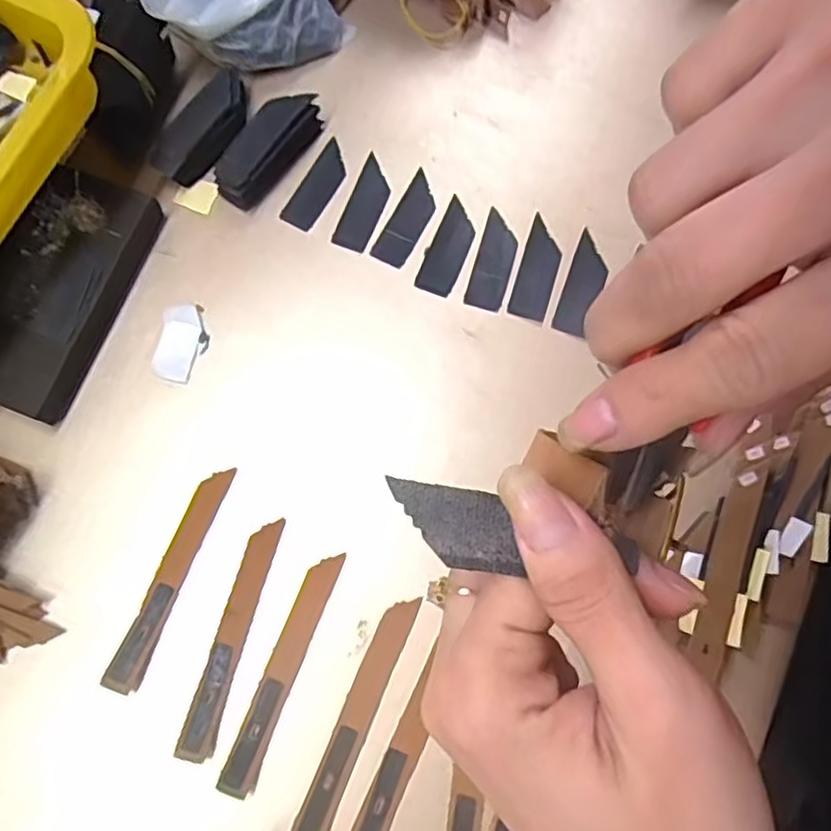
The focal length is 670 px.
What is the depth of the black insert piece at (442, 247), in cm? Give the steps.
Edges: (458, 198), (418, 288)
Physical size ≈ 6.2 cm
Size in the image = √((458 − 418)² + (288 − 198)²) = 98 px
Distance = focal length × physical size / size in the image = 670 × 6.2 / 98 = 42.4 cm
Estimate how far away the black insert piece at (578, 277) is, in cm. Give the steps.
Edges: (588, 231), (555, 329)
Physical size ≈ 6.4 cm
Size in the image = √((588 − 555)² + (329 − 231)²) = 103 px
Distance = focal length × physical size / size in the image = 670 × 6.4 / 103 = 41.6 cm
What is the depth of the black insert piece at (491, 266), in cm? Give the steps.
Edges: (497, 211), (469, 305)
Physical size ≈ 6.1 cm
Size in the image = √((497 − 469)² + (305 − 211)²) = 98 px
Distance = focal length × physical size / size in the image = 670 × 6.1 / 98 = 41.7 cm
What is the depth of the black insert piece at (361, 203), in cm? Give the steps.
Edges: (375, 156), (335, 244)
Physical size ≈ 6.3 cm
Size in the image = √((375 − 335)² + (244 − 156)²) = 97 px
Distance = focal length × physical size / size in the image = 670 × 6.3 / 97 = 43.5 cm
